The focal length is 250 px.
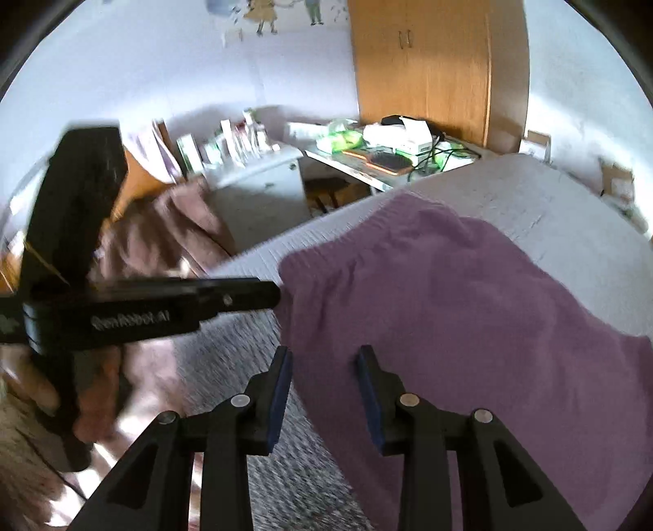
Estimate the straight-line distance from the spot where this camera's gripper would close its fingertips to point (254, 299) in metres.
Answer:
0.053

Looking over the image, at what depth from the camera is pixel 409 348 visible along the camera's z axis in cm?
13.0

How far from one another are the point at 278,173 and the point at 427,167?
1.605ft

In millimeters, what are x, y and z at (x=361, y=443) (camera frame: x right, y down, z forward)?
(19, 78, 106)

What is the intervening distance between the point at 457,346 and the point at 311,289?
0.094 meters

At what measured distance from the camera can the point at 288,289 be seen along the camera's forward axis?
15.8 cm

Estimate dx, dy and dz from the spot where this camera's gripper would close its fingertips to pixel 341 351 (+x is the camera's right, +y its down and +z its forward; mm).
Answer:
(9, -1, 4)

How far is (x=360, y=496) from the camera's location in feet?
0.296

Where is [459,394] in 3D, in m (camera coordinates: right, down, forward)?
(0.072, 0.057, 0.109)

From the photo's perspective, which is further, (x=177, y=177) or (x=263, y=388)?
(x=177, y=177)

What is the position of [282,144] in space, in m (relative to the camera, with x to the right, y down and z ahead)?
(-0.158, -0.542, 0.838)

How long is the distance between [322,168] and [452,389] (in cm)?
124.9

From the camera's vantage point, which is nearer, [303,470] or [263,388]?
[263,388]

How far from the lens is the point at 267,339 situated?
0.165 metres

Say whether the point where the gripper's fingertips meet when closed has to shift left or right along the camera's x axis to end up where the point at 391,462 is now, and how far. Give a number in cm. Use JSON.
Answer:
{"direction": "right", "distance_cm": 3.1}

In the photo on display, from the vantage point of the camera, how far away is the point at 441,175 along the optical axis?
29.4 centimetres

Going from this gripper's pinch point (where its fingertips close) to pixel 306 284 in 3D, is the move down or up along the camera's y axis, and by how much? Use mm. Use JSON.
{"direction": "up", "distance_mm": 38}

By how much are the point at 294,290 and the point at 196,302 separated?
7.3 centimetres

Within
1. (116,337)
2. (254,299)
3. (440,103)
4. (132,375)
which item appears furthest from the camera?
(440,103)

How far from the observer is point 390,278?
15.0 cm

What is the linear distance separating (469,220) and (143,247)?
0.813 m

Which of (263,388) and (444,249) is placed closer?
(263,388)

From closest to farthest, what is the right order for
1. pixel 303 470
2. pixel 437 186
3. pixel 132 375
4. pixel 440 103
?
1. pixel 303 470
2. pixel 437 186
3. pixel 132 375
4. pixel 440 103

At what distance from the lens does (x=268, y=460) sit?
0.111 meters

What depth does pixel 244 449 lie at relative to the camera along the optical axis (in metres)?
0.062

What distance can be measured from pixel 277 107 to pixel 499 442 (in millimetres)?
1395

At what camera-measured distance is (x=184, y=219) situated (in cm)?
67.7
